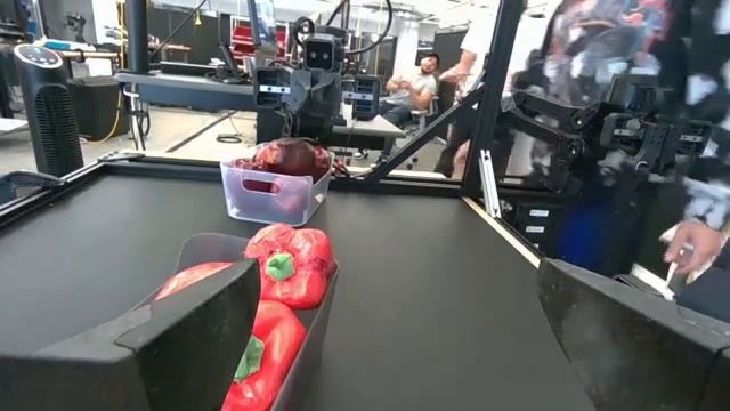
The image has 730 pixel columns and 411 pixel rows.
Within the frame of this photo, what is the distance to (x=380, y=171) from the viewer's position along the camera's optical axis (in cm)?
77.3

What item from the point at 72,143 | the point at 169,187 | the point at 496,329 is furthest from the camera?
the point at 72,143

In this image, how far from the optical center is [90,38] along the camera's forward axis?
3732 mm

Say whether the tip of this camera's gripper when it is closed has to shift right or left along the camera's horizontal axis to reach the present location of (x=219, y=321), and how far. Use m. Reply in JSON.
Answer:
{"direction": "left", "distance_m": 0.043}

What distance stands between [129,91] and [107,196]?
0.531 meters

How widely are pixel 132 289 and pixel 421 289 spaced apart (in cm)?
31.8

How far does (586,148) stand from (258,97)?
0.696 m

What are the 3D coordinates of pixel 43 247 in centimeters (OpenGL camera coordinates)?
(-38.5, -4.5, -43.3)

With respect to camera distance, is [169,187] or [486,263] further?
[169,187]

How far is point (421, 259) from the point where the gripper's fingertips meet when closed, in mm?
421

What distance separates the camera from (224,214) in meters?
0.580

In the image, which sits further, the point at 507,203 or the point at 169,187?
the point at 507,203

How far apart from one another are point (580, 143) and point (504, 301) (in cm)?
53.5

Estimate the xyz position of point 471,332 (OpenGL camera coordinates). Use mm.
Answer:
(108, -129, -386)

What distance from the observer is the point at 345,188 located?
0.766m

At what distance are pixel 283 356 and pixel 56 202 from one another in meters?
0.547

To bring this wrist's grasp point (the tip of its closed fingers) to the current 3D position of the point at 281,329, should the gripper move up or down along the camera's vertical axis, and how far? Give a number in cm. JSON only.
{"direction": "down", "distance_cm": 5.0}

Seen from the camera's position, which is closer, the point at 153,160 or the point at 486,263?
the point at 486,263

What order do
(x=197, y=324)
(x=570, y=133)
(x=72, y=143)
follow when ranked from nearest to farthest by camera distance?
(x=197, y=324) → (x=570, y=133) → (x=72, y=143)

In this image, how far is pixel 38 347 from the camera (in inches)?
11.67

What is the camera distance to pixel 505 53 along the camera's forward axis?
70.8cm

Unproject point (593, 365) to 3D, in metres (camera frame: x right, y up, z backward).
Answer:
(0.052, -0.036, -0.084)

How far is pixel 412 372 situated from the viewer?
1.070 feet

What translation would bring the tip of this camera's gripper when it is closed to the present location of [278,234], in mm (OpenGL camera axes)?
(-78, 0, -171)

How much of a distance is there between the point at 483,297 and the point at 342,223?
0.252 m

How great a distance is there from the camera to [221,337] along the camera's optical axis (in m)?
0.084

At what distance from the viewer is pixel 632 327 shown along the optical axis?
2.88 inches
